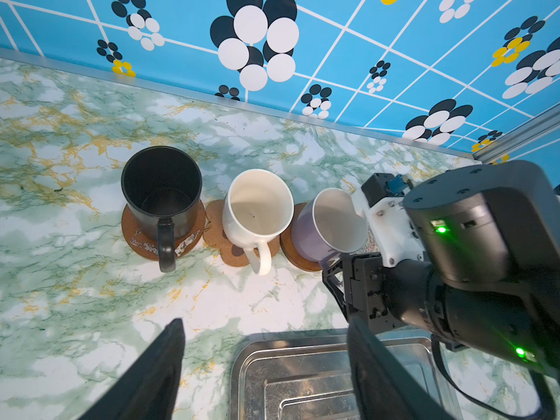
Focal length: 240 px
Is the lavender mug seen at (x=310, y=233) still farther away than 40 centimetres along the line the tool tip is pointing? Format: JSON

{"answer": false}

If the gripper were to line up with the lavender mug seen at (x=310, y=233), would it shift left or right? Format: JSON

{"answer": "right"}

